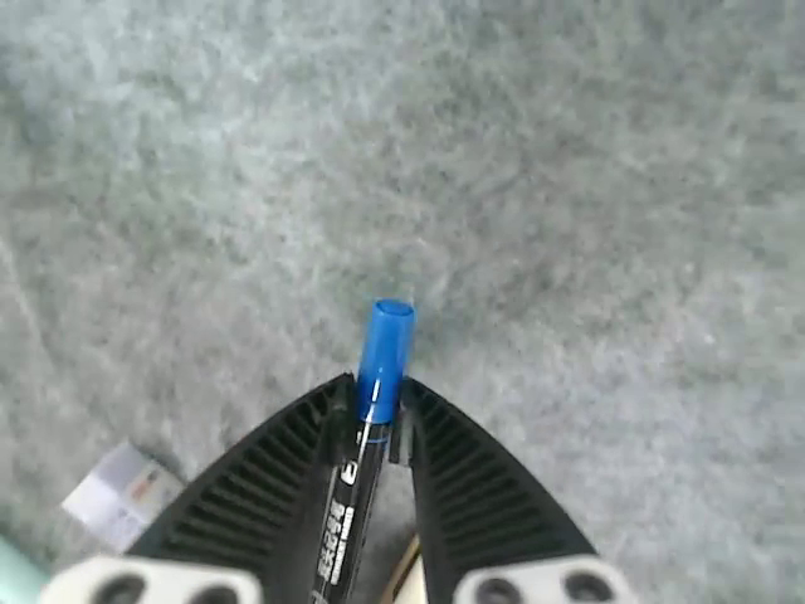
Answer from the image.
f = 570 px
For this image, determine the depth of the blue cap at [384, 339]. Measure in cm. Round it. About 12 centimetres
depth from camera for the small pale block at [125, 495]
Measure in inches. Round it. About 5 inches
